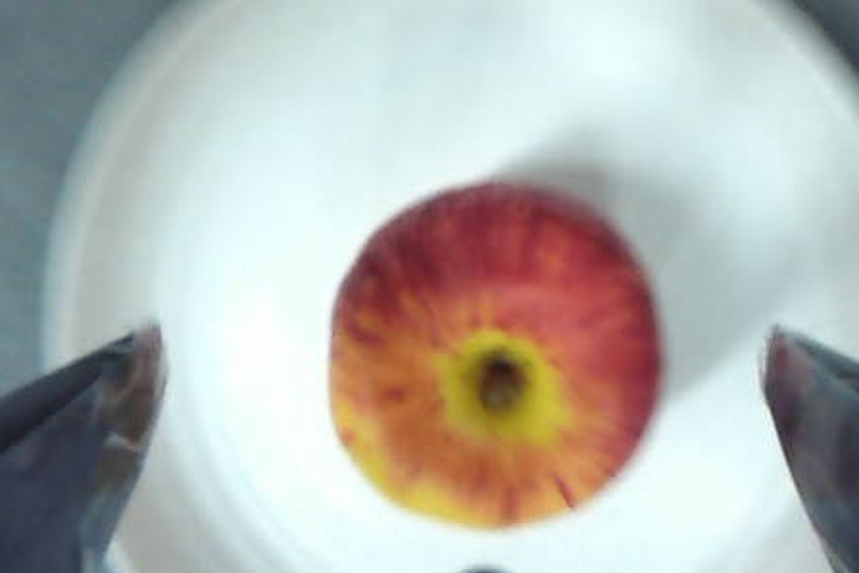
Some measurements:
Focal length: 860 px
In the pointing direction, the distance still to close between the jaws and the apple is 1.7 cm.
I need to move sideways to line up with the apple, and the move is 0.5 cm to the right.
